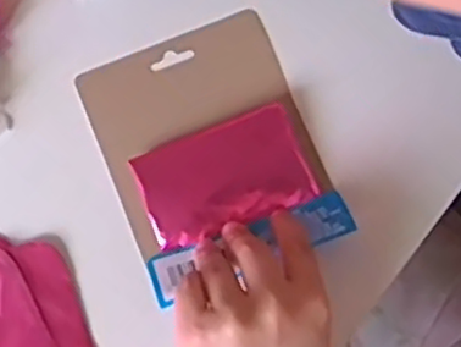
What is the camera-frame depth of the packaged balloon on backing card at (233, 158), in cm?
46.8
